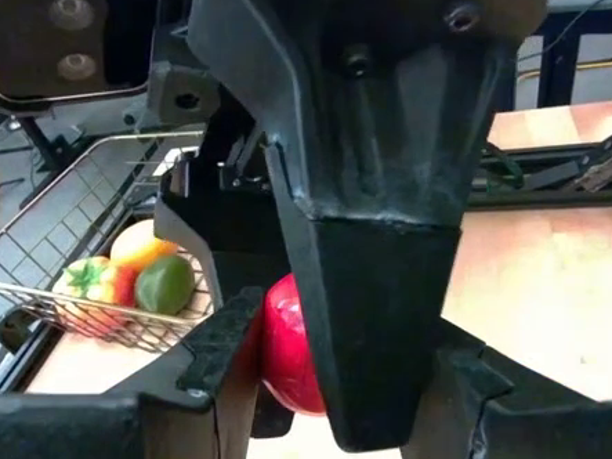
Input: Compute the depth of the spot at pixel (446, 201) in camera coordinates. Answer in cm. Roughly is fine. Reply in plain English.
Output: The camera sees the spot at pixel (446, 201) at a depth of 8 centimeters.
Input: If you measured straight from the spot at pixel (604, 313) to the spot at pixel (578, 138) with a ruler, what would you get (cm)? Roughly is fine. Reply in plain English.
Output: The spot at pixel (578, 138) lies at a distance from the spot at pixel (604, 313) of about 23 centimeters.
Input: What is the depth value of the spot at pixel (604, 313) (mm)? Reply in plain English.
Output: The spot at pixel (604, 313) appears at a camera distance of 342 millimeters.
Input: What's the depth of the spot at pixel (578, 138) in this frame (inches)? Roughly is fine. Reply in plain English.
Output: Seen from the camera, the spot at pixel (578, 138) lies at a depth of 19 inches.
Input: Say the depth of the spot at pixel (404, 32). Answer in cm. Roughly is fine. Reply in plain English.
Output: In this image, the depth of the spot at pixel (404, 32) is roughly 8 centimeters.
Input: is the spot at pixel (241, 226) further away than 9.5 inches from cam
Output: no
